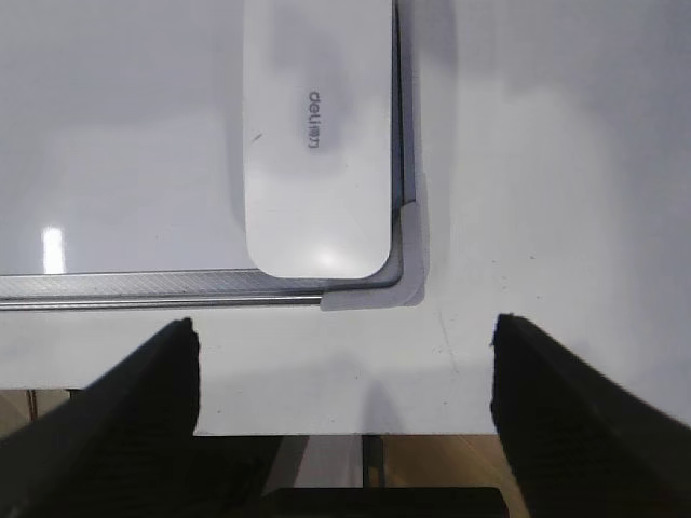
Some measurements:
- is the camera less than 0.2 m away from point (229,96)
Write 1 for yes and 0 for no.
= 0
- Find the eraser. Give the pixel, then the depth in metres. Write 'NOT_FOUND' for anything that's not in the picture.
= (315,130), 0.215 m
